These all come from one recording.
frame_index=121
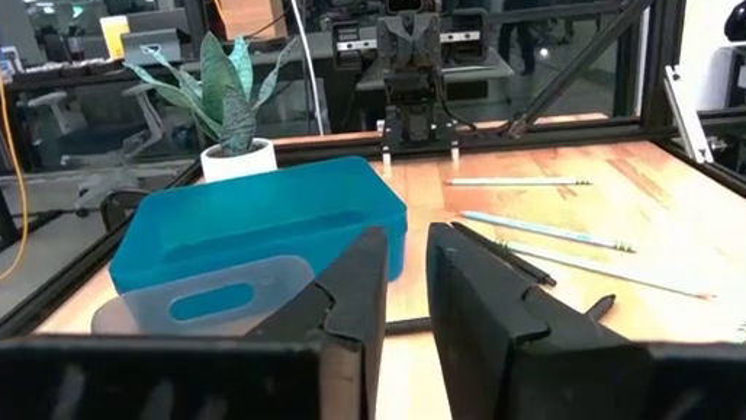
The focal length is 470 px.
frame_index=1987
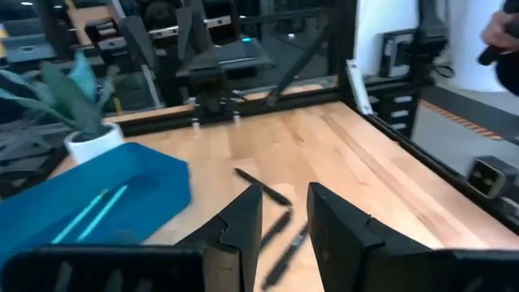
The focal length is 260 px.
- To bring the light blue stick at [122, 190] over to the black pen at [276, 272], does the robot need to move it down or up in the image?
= down
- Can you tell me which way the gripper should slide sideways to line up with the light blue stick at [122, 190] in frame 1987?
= left
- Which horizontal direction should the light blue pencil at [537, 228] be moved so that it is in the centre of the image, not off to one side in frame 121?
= left
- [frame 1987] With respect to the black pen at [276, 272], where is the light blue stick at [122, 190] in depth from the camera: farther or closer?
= farther
